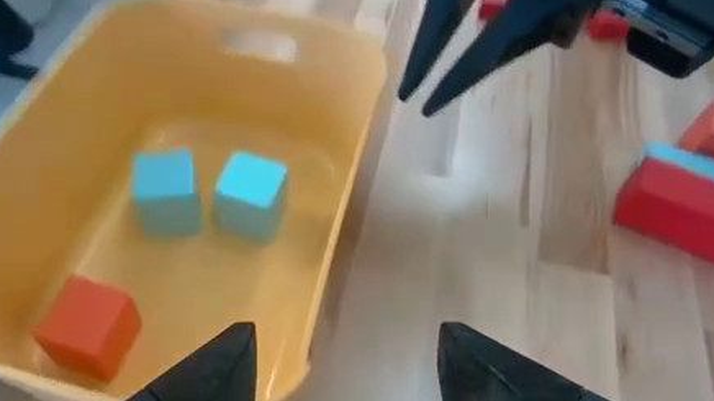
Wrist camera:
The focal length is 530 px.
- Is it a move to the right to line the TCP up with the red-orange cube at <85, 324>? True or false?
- False.
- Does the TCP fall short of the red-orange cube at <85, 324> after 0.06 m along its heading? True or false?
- True.
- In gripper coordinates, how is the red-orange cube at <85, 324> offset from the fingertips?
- Left 0.102 m, down 0.046 m, forward 0.100 m.
